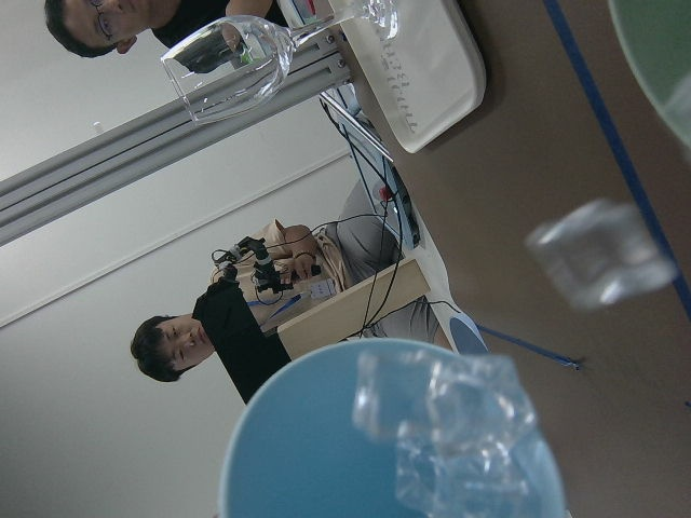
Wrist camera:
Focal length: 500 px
Which is farther away in this picture, the bowl @ (661, 48) or the point at (381, 148)?
Answer:
point at (381, 148)
Along the viewing direction, how far away is the point at (466, 283), in centimeters?
Answer:
61.7
How far back from the lens is the point at (274, 241), in centimeters?
Answer:
174.9
At what distance from the camera does the point at (512, 100) appear, in centimeters?
Answer:
33.6
Would the point at (584, 436) be more than 26 cm from the camera in this shot?
Answer:
Yes
